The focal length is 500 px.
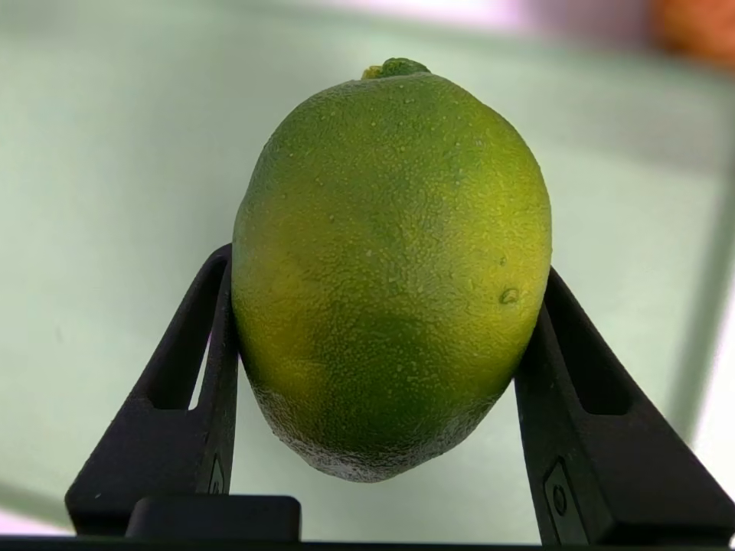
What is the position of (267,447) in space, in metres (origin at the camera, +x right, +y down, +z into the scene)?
(-0.048, 0.082, 0.233)

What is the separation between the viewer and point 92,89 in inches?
9.51

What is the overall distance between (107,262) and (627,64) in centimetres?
26.3

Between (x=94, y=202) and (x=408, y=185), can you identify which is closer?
(x=408, y=185)

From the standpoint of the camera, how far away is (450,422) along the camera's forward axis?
0.091m

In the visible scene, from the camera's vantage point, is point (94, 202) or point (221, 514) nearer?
point (221, 514)

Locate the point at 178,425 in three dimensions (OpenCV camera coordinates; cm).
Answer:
(-3.1, 2.4, 7.8)

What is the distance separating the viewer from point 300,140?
8.9cm

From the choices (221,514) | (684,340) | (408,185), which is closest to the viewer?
(221,514)

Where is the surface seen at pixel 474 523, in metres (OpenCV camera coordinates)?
(0.048, 0.113, 0.229)

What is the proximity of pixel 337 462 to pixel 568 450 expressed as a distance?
0.136ft

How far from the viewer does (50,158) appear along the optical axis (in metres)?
0.240

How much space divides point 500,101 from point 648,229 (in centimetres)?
8.8

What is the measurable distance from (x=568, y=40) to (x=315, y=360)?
22.0 centimetres

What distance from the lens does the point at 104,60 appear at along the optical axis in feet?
0.794

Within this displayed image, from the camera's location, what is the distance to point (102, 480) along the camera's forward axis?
6.8cm

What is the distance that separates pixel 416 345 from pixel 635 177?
19.6cm

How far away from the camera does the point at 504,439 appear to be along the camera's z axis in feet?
0.753

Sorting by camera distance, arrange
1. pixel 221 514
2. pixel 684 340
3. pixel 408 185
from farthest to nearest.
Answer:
pixel 684 340 > pixel 408 185 > pixel 221 514

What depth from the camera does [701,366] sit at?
0.229 meters

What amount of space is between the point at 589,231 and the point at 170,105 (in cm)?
20.9

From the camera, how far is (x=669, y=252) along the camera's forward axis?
231 millimetres

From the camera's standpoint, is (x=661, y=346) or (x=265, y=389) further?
(x=661, y=346)
